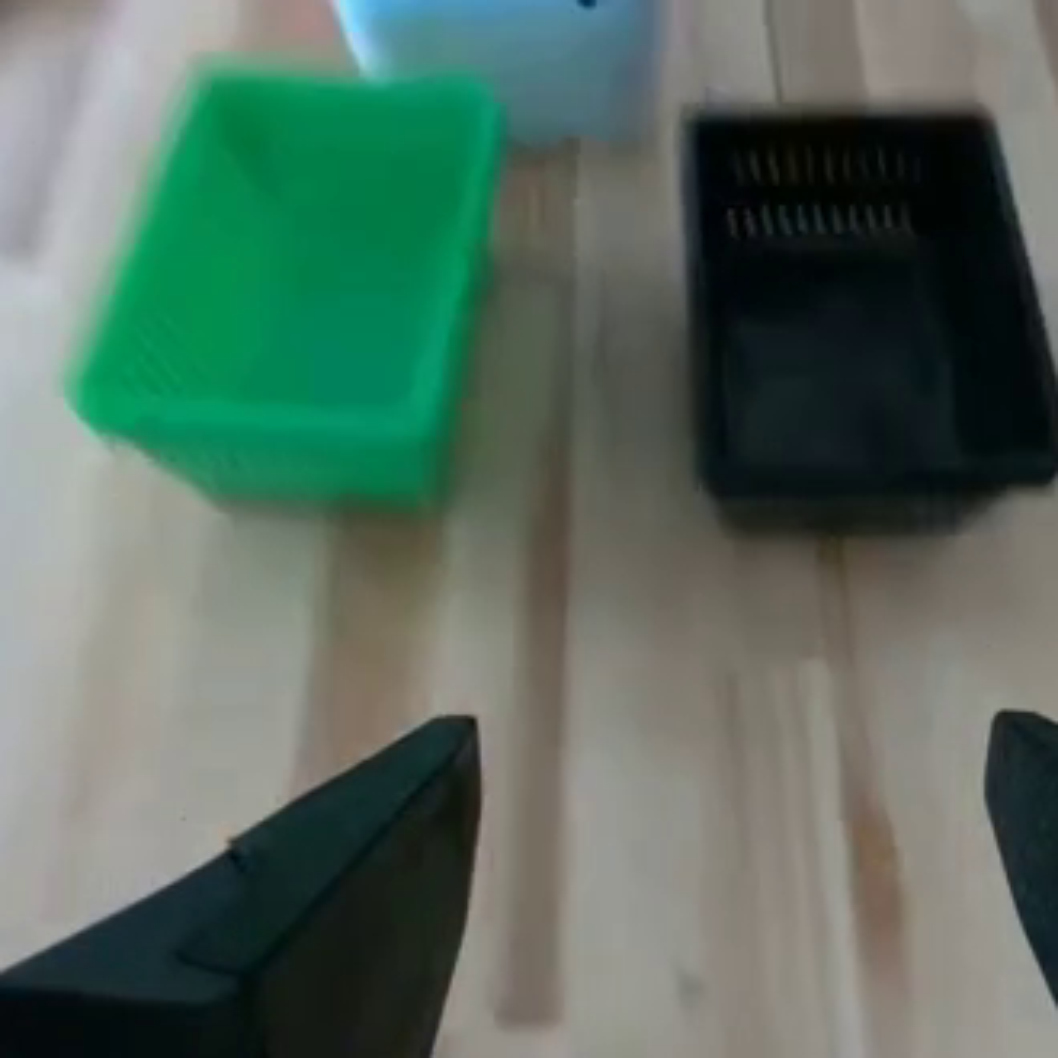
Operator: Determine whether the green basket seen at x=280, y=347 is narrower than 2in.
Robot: no
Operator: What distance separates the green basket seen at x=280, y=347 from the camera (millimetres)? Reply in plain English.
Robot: The z-distance from the camera to the green basket seen at x=280, y=347 is 406mm.
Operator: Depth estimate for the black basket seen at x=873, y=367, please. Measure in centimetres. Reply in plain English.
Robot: Looking through the camera, the black basket seen at x=873, y=367 is about 40.4cm away.
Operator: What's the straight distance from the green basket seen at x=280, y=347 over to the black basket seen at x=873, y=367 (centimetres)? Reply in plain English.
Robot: The 3D distance between the green basket seen at x=280, y=347 and the black basket seen at x=873, y=367 comes to 23.2cm.
